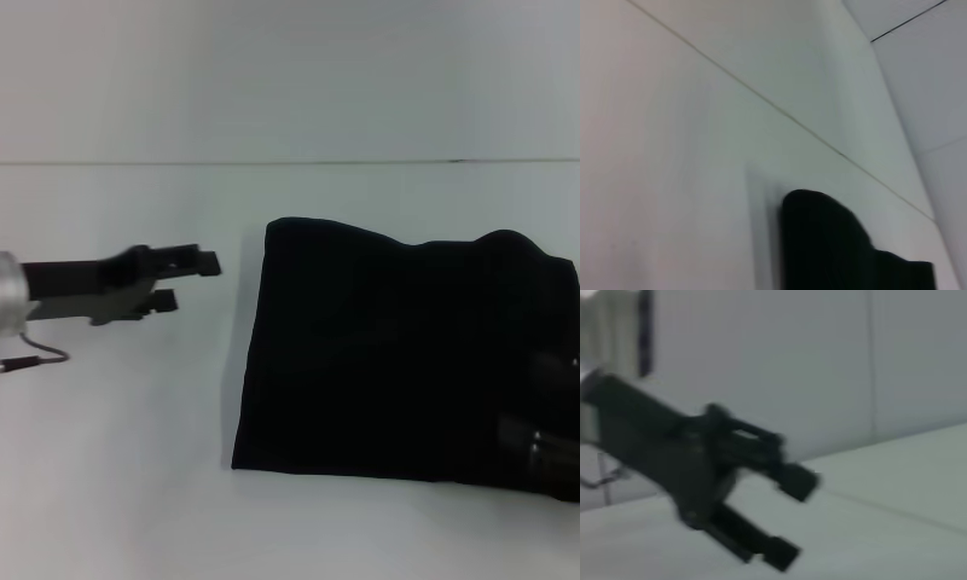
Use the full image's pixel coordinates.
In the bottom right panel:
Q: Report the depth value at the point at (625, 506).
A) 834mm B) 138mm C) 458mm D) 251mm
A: A
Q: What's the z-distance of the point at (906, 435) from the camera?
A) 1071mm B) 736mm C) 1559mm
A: A
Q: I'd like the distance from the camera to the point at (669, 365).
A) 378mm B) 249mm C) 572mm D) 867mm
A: D
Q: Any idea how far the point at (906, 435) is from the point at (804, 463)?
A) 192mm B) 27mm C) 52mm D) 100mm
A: A
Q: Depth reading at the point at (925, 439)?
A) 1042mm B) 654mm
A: A
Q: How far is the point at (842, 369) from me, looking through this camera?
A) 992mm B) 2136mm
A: A
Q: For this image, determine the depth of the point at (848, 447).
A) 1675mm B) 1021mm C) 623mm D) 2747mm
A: B
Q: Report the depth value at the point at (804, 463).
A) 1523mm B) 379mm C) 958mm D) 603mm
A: C
